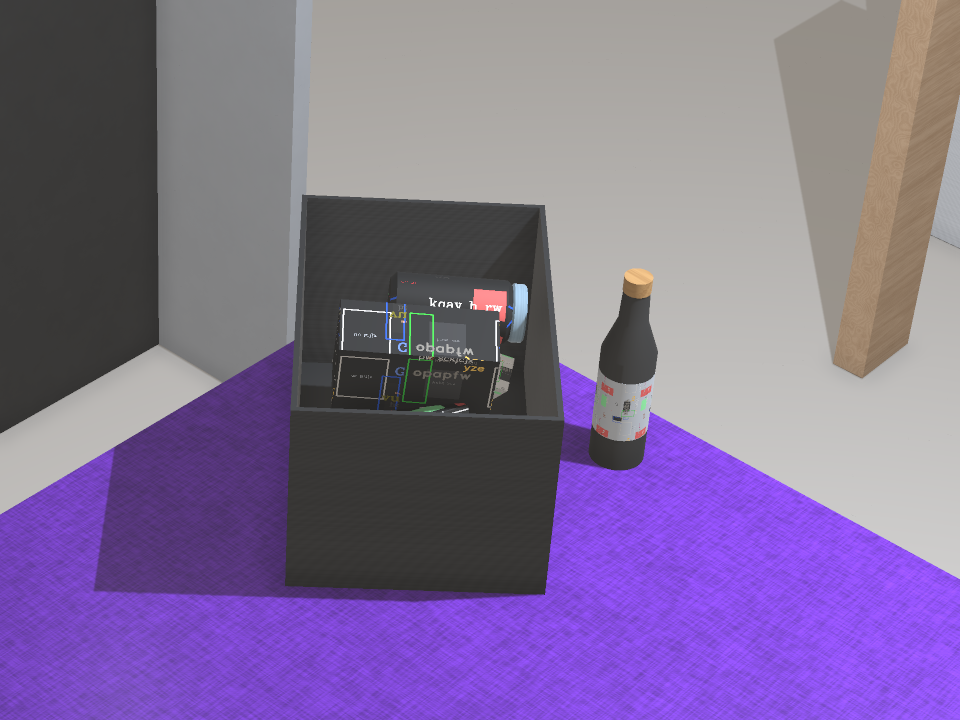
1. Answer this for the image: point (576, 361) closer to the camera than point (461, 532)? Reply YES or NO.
NO
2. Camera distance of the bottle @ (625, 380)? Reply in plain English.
The bottle @ (625, 380) sits about 2.60 m away.
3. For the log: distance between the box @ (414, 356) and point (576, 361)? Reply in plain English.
Somewhere around 1.84 m.
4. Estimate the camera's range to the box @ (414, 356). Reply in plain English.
Depth: 2.45 m.
